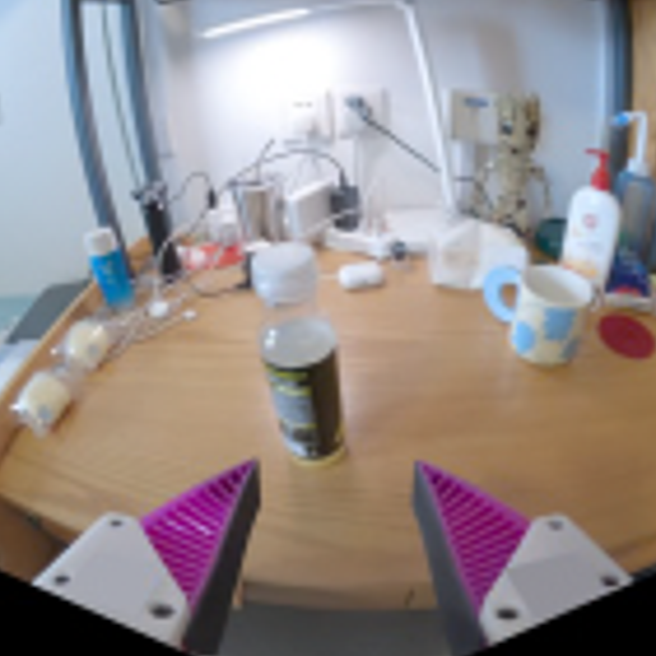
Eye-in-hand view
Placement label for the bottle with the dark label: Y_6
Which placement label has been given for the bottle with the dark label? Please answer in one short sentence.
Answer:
The placement label given for the bottle is Y_6.
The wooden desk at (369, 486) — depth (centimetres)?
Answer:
30 cm
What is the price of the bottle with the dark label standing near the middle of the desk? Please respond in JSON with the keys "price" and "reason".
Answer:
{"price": null, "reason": "The price cannot be determined from the photo."}
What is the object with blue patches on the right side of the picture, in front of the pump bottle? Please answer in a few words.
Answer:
A mug with a handle
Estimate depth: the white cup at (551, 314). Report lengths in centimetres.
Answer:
35 cm
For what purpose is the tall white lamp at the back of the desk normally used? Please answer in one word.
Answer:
Lighting
